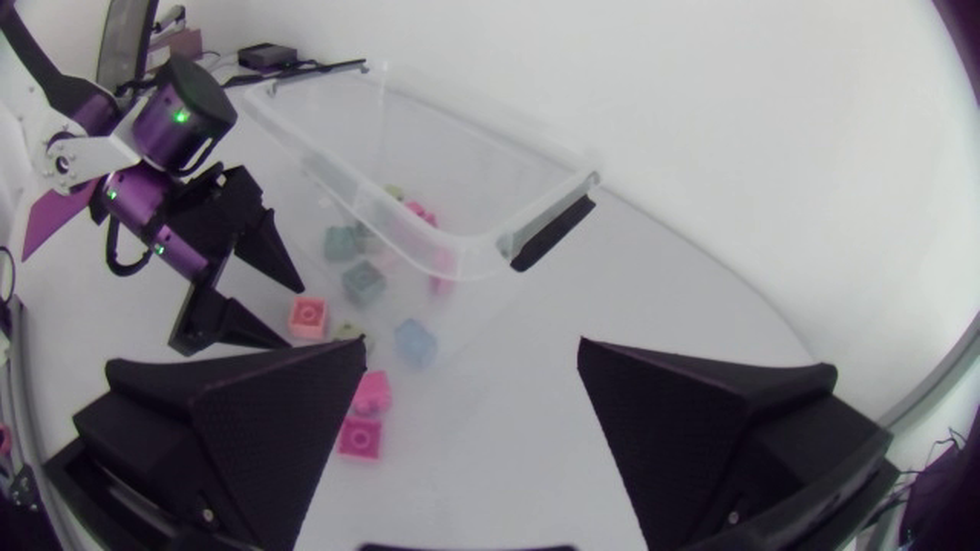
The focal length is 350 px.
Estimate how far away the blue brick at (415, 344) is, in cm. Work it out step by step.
True span ≈ 4.1 cm
Opposite edges: (398, 327), (432, 362)
Span in pixels = √((432 − 398)² + (362 − 327)²) = 49 px
Distance from the camera = focal length × true span ÷ span in pixels = 350 × 4.1 ÷ 49 = 29.3 cm
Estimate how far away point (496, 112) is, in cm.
30.1
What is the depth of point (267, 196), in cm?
40.4
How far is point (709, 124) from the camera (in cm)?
42.8
